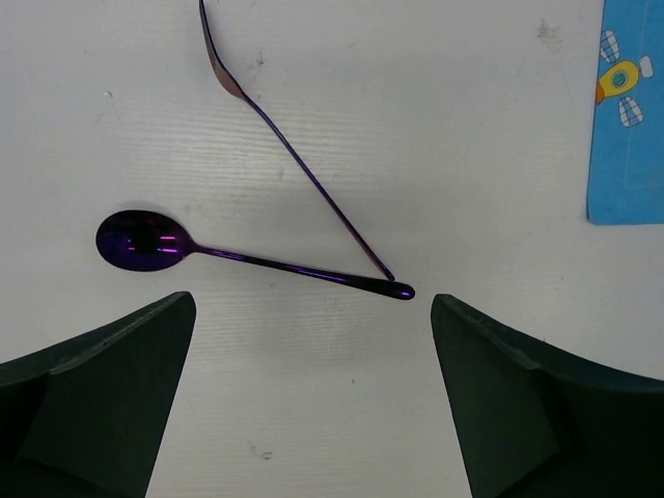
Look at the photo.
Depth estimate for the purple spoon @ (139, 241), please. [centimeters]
24.3 centimeters or so.

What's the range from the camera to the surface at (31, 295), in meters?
It's roughly 0.263 meters from the lens.

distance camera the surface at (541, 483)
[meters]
It's 0.077 meters away.

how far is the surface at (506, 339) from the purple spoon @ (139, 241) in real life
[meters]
My estimate is 0.216 meters.

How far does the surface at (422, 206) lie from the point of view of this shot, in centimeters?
Roughly 27.8 centimeters from the viewpoint.

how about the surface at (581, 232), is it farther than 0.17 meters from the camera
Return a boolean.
True

